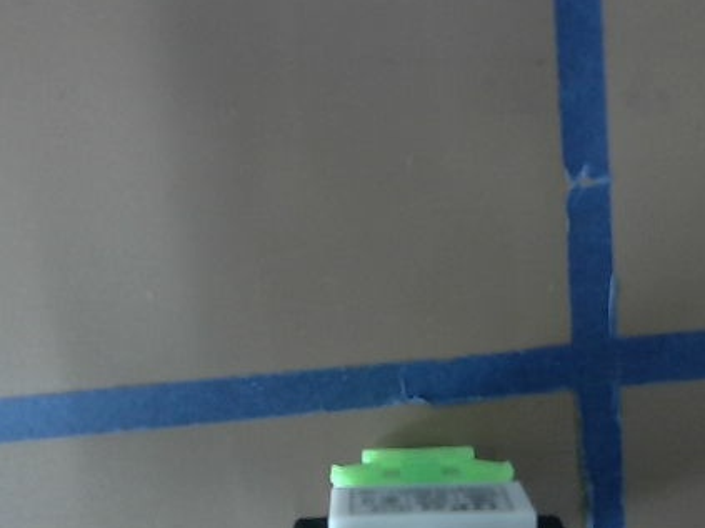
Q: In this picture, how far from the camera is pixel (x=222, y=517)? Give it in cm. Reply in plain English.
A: Estimated at 17.0 centimeters.
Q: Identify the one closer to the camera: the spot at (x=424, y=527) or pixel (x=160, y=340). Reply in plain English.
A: It's the spot at (x=424, y=527).
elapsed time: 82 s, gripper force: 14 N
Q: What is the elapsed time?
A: The elapsed time is 82 s.
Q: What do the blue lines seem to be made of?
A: They seem to be made of strips of adhesive tape.
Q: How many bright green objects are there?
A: There is one, at the bottom of the photo.
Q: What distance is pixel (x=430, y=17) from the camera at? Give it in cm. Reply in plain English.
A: 15.9 centimeters.
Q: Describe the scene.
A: A plain brownish-grey surface is marked with blue tape, with one strip running across and another crossing it on the right. At the bottom edge, a white piece with a dark printed pattern and a bright green part sticks into view.
